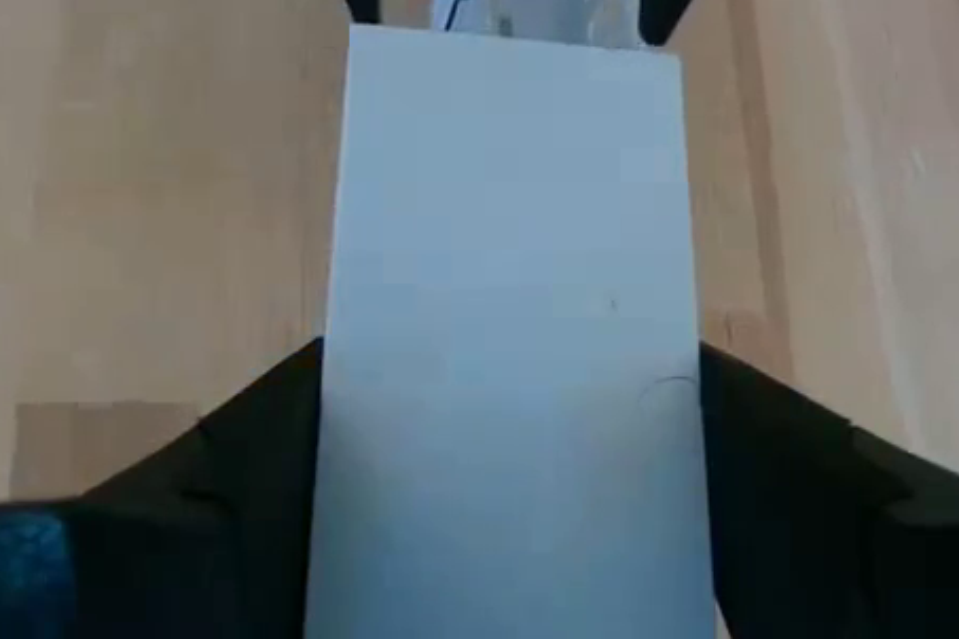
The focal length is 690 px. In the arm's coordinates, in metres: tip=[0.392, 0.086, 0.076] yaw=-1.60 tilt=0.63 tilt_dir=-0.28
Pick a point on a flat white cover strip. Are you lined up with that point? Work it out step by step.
Flat white cover strip: pixel (513, 280)
Going straight down, the gripper lands at: (513, 378)
Offset right in the image ~ -0.006 m
Offset up in the image ~ 0.011 m
Image right, in the arm's axes = (cos(yaw), sin(yaw)) = (cos(-1.60), sin(-1.60)) = (-0.029, -1.000)
Image up, in the arm's axes = (-sin(yaw), cos(yaw)) = (1.000, -0.029)
Move = offset right * image right + offset up * image up = -0.006 * (-0.029, -1.000) + 0.011 * (1.000, -0.029) = (0.011, 0.006) m
Target = tip + move = (0.392, 0.086) + (0.011, 0.006) = (0.403, 0.092) m
Length of the move = sqrt(0.011**2 + 0.006**2) = 0.013 m
Lined up (within 0.02 m)? 0.013 < 0.02, so yes
